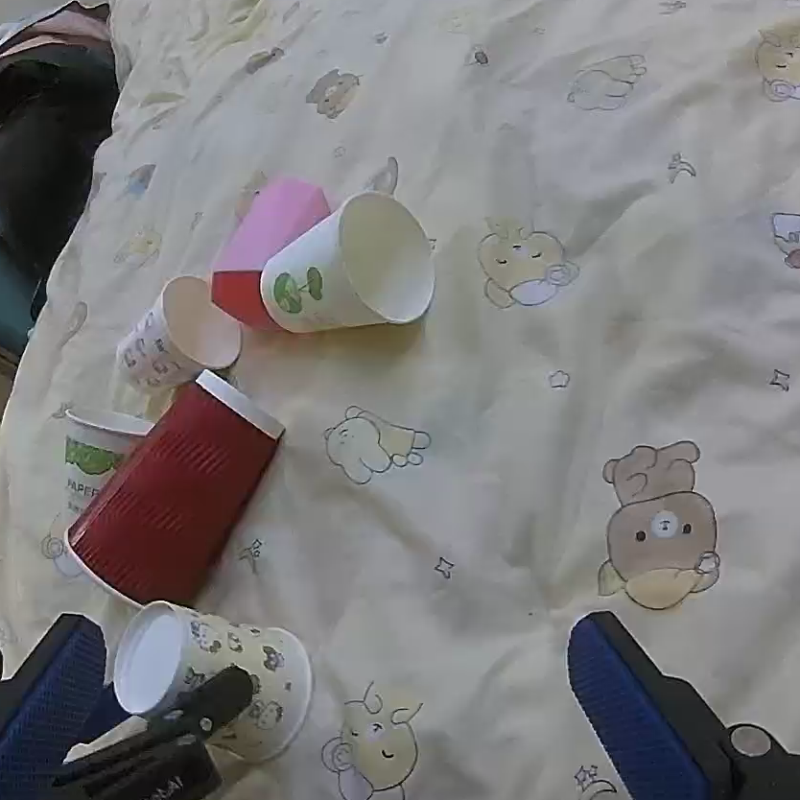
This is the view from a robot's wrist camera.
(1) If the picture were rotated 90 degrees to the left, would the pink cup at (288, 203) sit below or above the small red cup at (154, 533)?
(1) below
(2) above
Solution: 2
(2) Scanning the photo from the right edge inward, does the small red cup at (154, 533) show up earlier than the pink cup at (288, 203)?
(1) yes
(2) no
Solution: 2
